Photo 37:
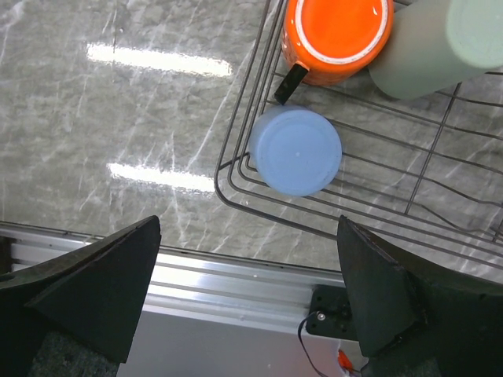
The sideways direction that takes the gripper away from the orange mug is left.
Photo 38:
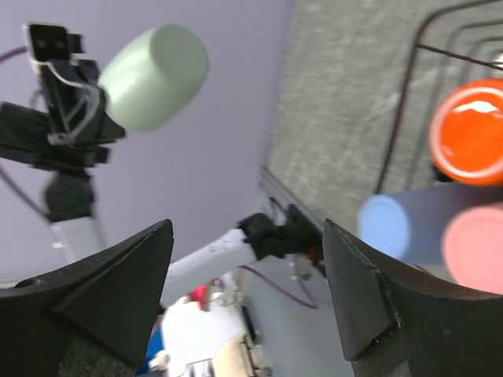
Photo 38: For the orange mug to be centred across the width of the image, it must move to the left.
